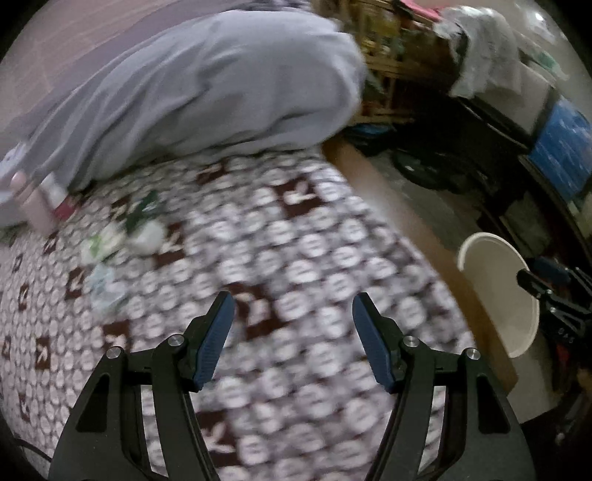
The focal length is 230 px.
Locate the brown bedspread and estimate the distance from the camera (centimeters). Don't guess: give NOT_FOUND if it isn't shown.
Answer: column 278, row 259, 22.7 centimeters
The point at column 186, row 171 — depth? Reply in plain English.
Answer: In this image, the depth of the point at column 186, row 171 is roughly 31.8 centimeters.
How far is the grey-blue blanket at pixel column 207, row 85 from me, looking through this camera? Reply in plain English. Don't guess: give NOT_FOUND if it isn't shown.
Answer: The estimated depth of the grey-blue blanket at pixel column 207, row 85 from the camera is 21.2 centimeters.
